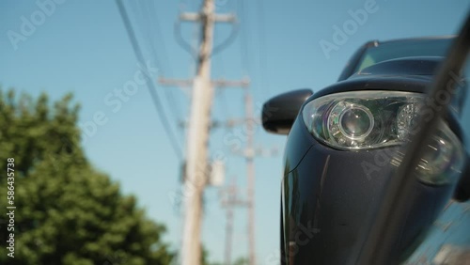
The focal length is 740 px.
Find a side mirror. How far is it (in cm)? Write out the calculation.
Pixel: (283, 111)
Edges: (264, 129), (307, 88)
Span in pixels = √((307 - 264)² + (129 - 88)²) = 59 px
Physical span ≈ 29.8 cm
Depth = focal length · physical span / span in pixels = 740 · 29.8 / 59 = 373.8 cm
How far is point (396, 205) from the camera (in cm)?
212.5
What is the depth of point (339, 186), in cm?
269.3
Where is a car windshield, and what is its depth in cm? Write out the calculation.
Pixel: (404, 50)
Edges: (359, 61), (451, 41)
Span in pixels = √((451 - 359)² + (61 - 41)²) = 94 px
Physical span ≈ 53.4 cm
Depth = focal length · physical span / span in pixels = 740 · 53.4 / 94 = 420.4 cm
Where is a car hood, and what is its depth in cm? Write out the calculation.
Pixel: (402, 67)
Edges: (349, 78), (440, 63)
Span in pixels = √((440 - 349)² + (78 - 63)²) = 92 px
Physical span ≈ 39.8 cm
Depth = focal length · physical span / span in pixels = 740 · 39.8 / 92 = 320.1 cm
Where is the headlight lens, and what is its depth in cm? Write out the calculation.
Pixel: (383, 129)
Edges: (305, 104), (462, 155)
Span in pixels = √((462 - 305)² + (155 - 104)²) = 165 px
Physical span ≈ 62.7 cm
Depth = focal length · physical span / span in pixels = 740 · 62.7 / 165 = 281.2 cm
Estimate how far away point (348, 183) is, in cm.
268.7
